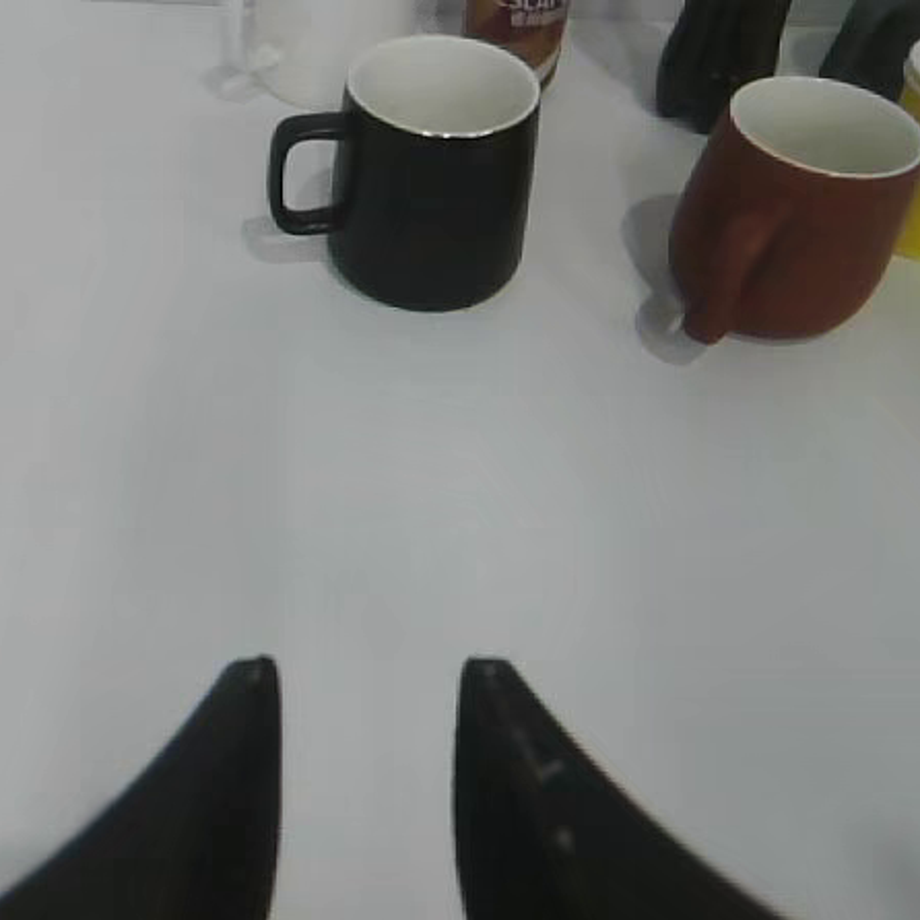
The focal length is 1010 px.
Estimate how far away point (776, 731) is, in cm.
31.8
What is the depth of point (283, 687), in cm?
32.1
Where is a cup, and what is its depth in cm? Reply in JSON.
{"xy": [423, 221], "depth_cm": 40.9}
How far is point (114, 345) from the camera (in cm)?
42.6
